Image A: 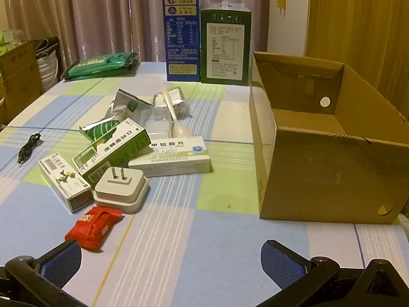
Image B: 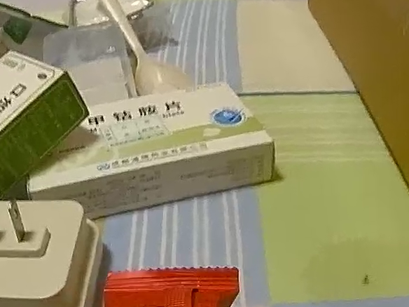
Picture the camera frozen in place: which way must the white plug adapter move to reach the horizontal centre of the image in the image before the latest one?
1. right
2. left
1.
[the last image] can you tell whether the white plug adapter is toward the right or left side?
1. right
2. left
2.
